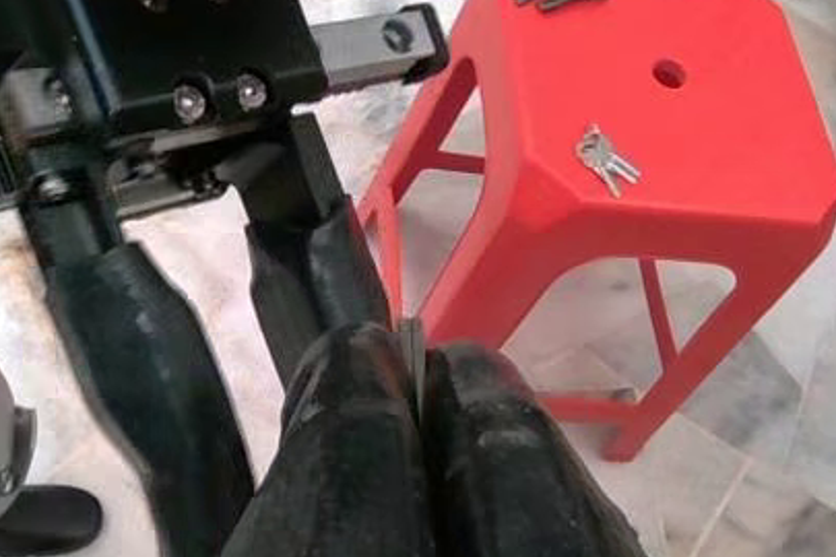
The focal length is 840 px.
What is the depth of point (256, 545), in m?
0.062
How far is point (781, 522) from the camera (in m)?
0.921
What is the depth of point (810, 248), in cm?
60.1
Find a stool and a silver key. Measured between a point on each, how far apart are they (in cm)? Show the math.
Stool: pixel (686, 71), depth ≈ 63.4 cm
Silver key: pixel (595, 149), depth ≈ 58.3 cm
Difference in the image plane ≈ 11.0 cm
Depth difference = 63.4 - 58.3 = 5.1 cm
Total distance = √(difference in the image plane² + depth difference²) = √(11.0² + 5.1²) = 12.1 cm
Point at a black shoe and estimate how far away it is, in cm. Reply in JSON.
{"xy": [48, 520], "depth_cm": 71.7}
